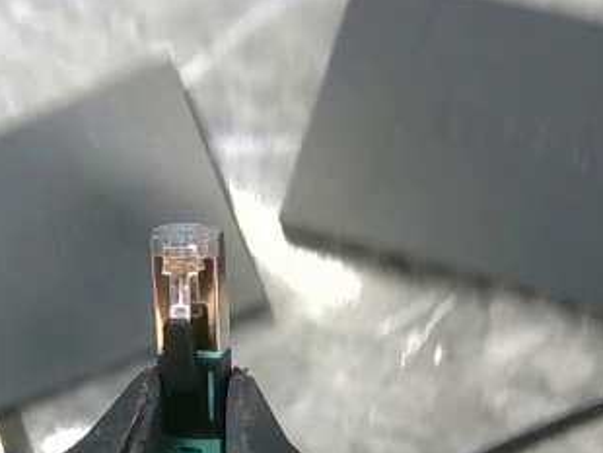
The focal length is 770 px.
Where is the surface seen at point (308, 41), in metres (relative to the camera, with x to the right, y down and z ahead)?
(0.002, -0.072, 0.310)

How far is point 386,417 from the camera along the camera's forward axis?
275mm

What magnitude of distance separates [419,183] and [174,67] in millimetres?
98

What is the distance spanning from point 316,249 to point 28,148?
0.373ft

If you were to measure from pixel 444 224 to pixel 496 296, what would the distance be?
0.038m

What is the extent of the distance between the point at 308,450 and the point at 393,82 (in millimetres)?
134

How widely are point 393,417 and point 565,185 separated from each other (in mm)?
98

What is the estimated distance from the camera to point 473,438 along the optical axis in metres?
0.271

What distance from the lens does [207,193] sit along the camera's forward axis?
272mm

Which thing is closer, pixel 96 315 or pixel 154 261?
pixel 154 261

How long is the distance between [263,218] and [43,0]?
5.30 inches

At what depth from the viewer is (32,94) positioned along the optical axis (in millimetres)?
313

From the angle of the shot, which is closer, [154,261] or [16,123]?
[154,261]

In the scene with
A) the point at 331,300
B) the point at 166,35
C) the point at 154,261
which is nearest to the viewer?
the point at 154,261

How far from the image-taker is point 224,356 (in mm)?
134

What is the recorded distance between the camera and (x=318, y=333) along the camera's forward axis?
0.283m

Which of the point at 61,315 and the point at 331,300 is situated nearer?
the point at 61,315

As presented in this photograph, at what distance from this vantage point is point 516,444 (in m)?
0.269

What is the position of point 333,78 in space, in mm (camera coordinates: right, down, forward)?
(11, -52, 279)

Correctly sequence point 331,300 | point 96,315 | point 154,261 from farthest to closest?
point 331,300 > point 96,315 > point 154,261

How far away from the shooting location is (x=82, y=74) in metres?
0.313

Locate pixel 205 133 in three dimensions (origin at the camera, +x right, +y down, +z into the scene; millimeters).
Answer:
(-38, -36, 304)

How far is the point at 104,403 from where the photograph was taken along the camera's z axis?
0.923 feet
